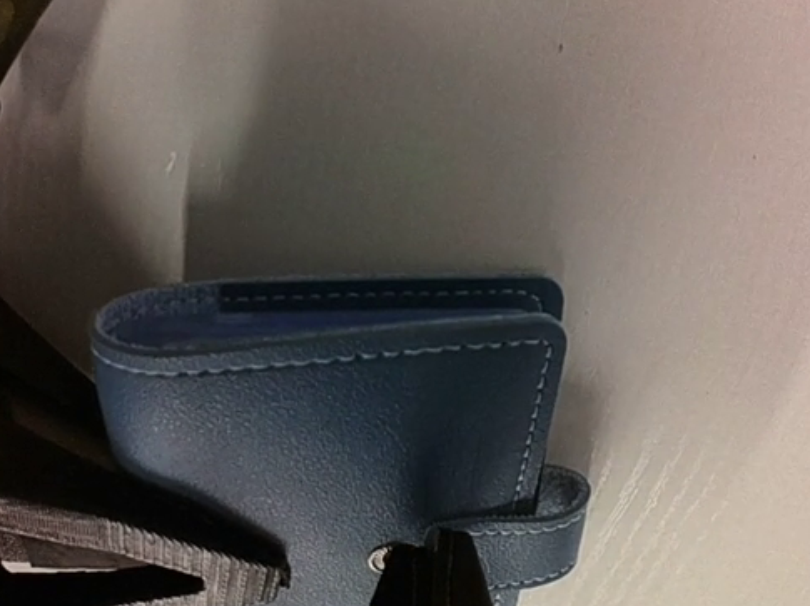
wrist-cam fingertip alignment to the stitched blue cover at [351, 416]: Left by 9 mm, up by 33 mm.
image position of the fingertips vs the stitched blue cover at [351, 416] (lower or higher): Lower.
